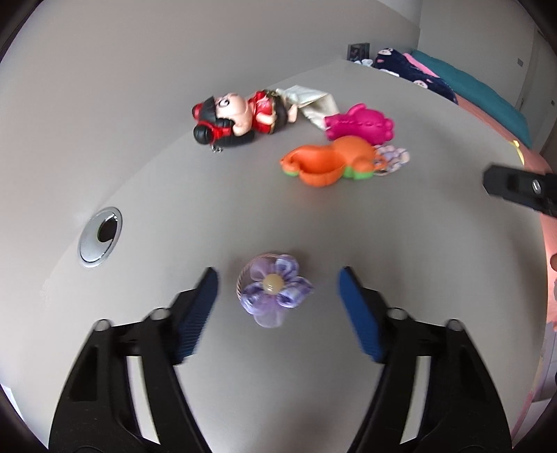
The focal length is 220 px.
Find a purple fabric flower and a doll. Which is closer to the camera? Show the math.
Purple fabric flower: at (273, 289), depth ≈ 10.8 cm
Doll: at (236, 117), depth ≈ 16.2 cm
Depths: 10.8 < 16.2
Answer: purple fabric flower
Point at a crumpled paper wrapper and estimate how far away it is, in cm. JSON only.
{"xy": [313, 101], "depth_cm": 18.9}
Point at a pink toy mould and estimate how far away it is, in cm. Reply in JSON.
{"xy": [360, 124], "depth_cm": 16.6}
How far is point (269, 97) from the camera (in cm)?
17.2
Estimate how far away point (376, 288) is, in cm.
11.7
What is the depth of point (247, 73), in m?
0.243
